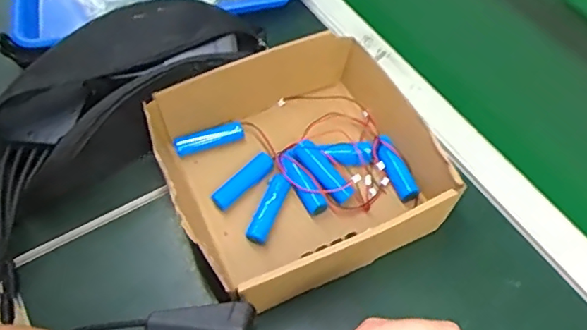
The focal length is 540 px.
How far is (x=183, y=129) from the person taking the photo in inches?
20.64

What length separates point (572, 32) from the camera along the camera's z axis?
968 millimetres

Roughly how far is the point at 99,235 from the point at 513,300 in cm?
36.4

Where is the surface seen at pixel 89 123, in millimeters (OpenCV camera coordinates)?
(-173, -36, 455)

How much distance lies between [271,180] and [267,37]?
0.187 meters

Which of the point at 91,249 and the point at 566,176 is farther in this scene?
the point at 566,176

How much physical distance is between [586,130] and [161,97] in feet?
2.797

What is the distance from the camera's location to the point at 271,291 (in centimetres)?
40.3

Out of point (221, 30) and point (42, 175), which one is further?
point (221, 30)

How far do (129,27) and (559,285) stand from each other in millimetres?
476

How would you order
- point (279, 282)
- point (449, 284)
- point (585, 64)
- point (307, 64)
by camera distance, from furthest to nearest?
1. point (585, 64)
2. point (307, 64)
3. point (449, 284)
4. point (279, 282)

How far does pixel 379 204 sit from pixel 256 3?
28.7 cm

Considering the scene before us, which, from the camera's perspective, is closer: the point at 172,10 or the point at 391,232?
the point at 391,232

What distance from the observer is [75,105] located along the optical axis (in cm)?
50.7

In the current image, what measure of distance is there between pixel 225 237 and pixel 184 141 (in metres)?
0.106

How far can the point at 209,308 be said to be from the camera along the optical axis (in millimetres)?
360

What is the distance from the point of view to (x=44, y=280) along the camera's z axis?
0.469m

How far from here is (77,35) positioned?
570 millimetres

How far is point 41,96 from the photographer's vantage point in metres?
0.501

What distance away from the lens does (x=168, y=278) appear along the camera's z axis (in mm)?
480

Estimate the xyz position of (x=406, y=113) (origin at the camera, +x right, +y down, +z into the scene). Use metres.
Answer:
(0.103, -0.047, 0.489)

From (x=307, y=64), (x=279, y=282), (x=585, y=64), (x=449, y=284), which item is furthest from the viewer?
(x=585, y=64)

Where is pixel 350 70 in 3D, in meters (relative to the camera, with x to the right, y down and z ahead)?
(0.057, -0.095, 0.537)
